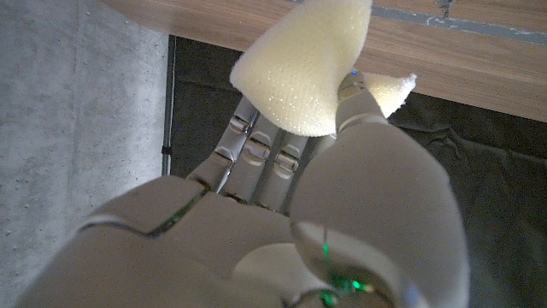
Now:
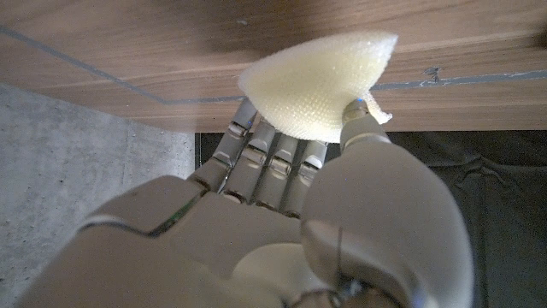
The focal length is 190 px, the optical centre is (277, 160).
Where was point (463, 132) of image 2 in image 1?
[444, 100]
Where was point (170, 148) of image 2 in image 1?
[137, 46]
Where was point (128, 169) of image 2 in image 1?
[82, 57]
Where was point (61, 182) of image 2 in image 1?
out of view
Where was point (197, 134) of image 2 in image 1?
[171, 37]
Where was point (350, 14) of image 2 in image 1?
out of view
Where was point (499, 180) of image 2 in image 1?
[455, 152]
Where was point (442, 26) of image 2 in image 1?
out of view
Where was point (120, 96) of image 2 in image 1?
out of view
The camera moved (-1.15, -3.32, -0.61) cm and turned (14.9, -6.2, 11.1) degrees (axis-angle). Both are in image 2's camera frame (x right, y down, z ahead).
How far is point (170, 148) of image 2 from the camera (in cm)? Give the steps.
In image 1: (137, 46)
Lens distortion: small, but non-square pixels can throw off triangulation
Depth ~ 64.6 cm
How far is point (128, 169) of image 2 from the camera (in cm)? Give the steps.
In image 1: (82, 57)
Lens distortion: small, but non-square pixels can throw off triangulation
Depth ~ 51.6 cm
